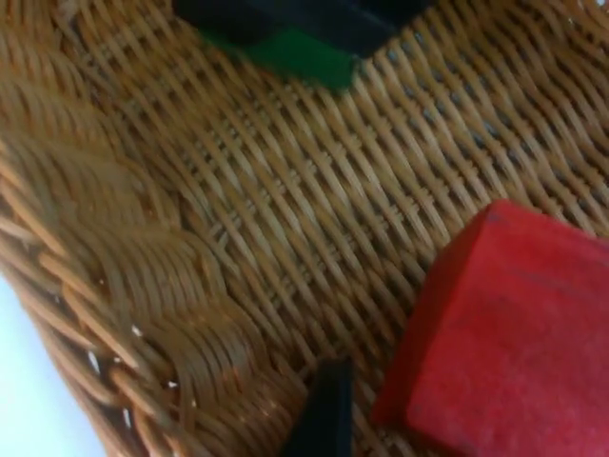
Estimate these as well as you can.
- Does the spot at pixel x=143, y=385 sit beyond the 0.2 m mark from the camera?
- no
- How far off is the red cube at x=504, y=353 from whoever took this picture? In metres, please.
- The camera is 0.109 m from the red cube at x=504, y=353.
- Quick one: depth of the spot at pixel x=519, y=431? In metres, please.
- About 0.106 m from the camera.
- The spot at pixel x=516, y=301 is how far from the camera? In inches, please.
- Approximately 4.4 in.
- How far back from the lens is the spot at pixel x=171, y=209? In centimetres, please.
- Approximately 16.9 cm.
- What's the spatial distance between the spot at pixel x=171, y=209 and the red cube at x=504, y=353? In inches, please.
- Somewhere around 4.0 in.
